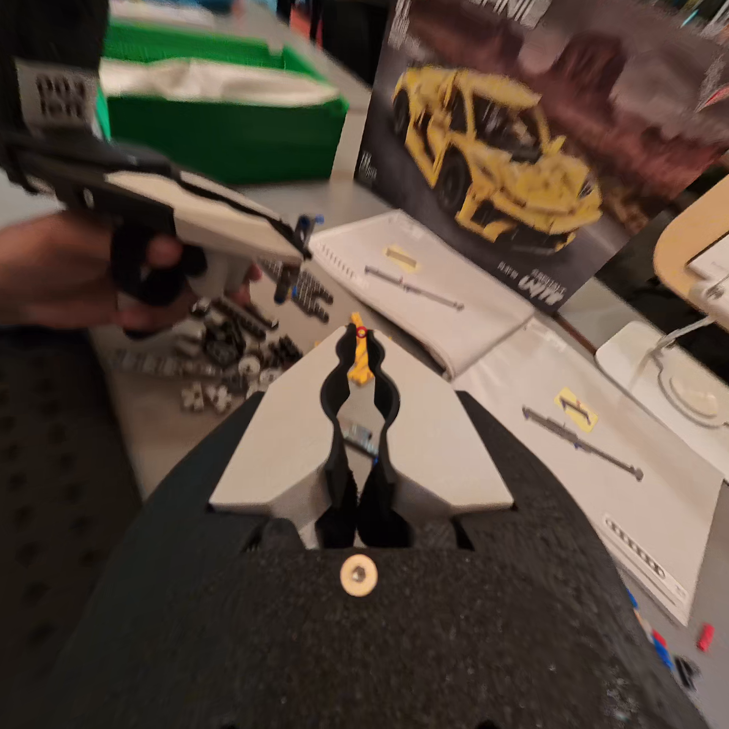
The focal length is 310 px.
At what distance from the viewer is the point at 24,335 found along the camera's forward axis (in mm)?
231

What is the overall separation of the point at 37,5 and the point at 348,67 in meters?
1.230

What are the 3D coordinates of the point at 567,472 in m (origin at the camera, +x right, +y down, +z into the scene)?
(0.196, 0.104, 0.297)

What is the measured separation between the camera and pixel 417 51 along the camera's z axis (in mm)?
366

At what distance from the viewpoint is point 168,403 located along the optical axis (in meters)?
0.250

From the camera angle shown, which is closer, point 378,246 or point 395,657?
point 395,657

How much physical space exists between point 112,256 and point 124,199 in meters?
0.036

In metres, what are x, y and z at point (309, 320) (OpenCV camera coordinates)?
(-0.059, -0.048, 0.331)

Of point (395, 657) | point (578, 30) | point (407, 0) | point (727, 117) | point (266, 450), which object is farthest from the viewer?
point (407, 0)

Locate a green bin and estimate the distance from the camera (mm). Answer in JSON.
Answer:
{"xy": [221, 130], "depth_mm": 363}

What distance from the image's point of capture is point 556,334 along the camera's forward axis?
0.406 meters

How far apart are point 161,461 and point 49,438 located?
0.066 meters

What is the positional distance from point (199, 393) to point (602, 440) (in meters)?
0.402

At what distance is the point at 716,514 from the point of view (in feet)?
1.021

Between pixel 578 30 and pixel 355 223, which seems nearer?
pixel 578 30

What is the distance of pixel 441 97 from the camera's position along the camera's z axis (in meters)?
0.375

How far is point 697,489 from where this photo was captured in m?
0.319

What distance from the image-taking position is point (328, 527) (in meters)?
0.217

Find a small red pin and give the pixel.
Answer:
[361, 332]
